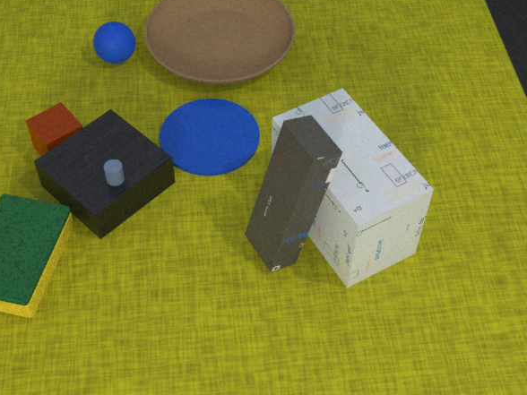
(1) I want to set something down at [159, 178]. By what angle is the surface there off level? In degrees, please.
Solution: 90°
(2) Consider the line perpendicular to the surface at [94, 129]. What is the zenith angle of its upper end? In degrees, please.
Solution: 0°
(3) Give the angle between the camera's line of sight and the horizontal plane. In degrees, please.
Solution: 53°
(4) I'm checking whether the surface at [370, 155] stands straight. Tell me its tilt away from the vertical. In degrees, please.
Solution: 90°
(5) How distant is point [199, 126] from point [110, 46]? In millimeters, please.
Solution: 125mm
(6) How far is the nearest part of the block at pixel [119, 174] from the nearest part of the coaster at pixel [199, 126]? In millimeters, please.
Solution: 13mm
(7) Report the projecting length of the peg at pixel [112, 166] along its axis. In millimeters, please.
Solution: 17mm
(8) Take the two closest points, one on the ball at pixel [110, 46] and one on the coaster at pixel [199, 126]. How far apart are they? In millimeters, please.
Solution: 81mm
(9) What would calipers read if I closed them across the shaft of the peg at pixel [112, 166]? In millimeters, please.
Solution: 16mm
